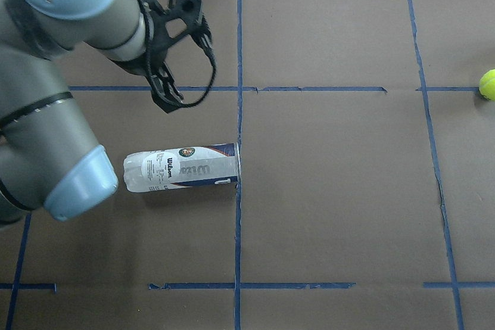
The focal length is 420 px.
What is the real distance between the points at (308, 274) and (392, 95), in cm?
41.7
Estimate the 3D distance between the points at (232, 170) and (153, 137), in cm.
19.6
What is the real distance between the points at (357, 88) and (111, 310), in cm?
65.2
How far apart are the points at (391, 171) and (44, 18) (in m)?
0.68
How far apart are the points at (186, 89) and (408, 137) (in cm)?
47.7
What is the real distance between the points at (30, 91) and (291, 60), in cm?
62.6
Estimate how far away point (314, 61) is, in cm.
92.8
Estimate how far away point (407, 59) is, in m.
0.93
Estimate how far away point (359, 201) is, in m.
0.82
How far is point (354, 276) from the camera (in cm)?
76.5
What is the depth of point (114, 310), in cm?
73.8
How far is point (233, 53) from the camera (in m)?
0.93
